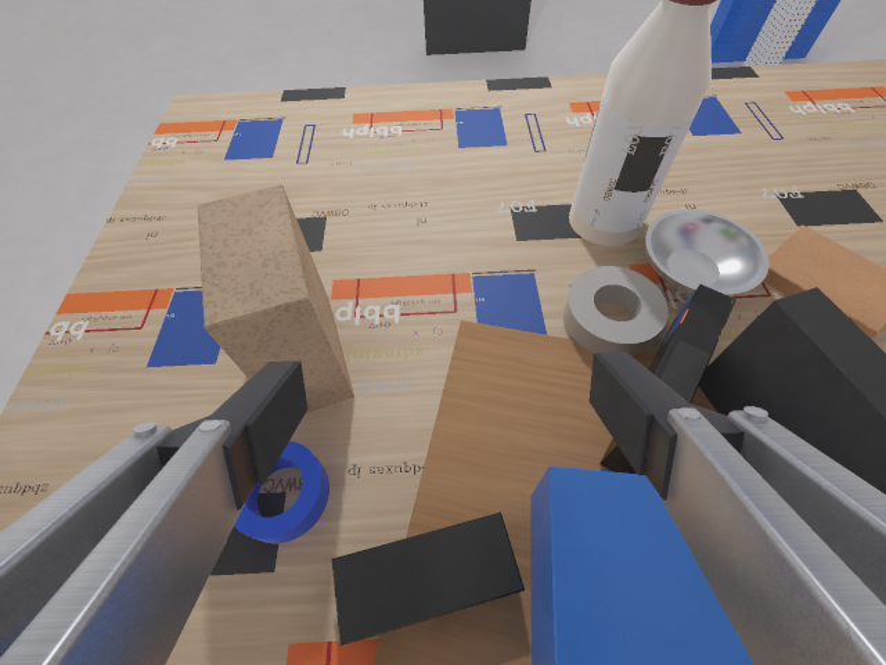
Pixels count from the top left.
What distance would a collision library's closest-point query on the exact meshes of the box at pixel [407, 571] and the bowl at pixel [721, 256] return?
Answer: around 8 inches
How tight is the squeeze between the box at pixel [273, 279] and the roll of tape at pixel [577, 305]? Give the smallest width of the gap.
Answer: around 6 inches
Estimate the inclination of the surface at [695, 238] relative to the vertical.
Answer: around 57 deg
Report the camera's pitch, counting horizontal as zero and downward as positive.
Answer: around 57 deg
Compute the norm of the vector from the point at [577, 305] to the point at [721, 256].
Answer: around 5 inches
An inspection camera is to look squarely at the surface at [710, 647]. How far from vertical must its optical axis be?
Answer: around 0 deg
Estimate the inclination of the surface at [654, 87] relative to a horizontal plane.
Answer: around 64 deg
